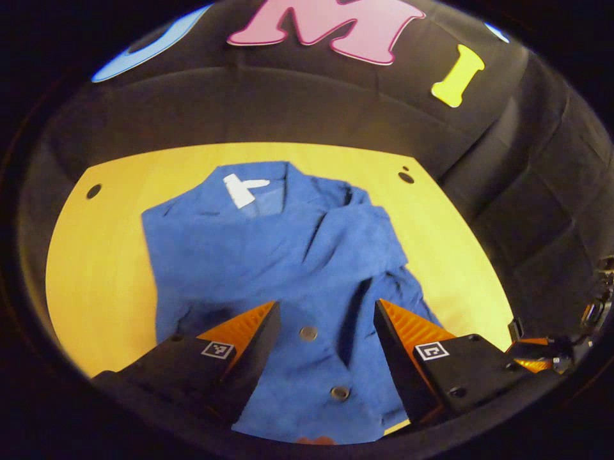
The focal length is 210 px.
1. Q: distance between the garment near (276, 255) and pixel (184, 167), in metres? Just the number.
0.339
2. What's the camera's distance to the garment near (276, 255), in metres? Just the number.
0.292
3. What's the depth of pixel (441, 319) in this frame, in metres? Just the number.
0.272
